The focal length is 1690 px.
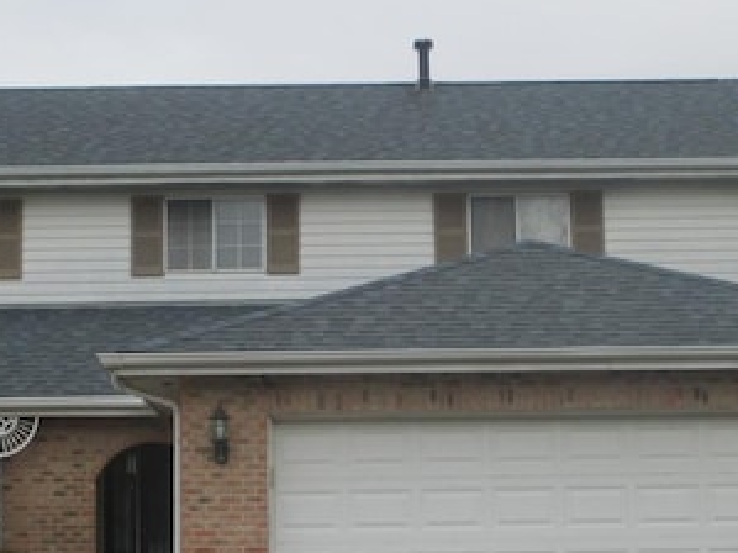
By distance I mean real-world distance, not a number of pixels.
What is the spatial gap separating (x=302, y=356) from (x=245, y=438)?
88 centimetres

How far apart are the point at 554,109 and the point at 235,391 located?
10.3 meters

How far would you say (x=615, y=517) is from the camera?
14.6 metres

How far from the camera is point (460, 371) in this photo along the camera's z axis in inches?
574

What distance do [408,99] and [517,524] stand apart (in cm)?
1075

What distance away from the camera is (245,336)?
14760mm

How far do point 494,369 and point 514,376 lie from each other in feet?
0.76

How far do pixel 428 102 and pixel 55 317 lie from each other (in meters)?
6.49

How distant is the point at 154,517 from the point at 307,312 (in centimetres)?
584

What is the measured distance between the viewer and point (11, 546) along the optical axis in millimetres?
18615

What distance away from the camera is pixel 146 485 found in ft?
66.7

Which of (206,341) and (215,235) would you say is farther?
(215,235)

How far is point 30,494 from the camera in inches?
735

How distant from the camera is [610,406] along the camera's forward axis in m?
14.7

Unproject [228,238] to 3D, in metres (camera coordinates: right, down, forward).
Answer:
(-1.79, -0.49, 21.52)

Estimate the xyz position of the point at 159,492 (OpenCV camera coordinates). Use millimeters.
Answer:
(-2542, 2614, 20303)

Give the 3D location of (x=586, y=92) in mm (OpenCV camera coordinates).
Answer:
(3119, -2635, 24485)

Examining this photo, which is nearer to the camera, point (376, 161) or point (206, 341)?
point (206, 341)

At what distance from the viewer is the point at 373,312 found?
15.4 metres

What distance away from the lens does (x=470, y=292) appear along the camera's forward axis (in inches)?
625
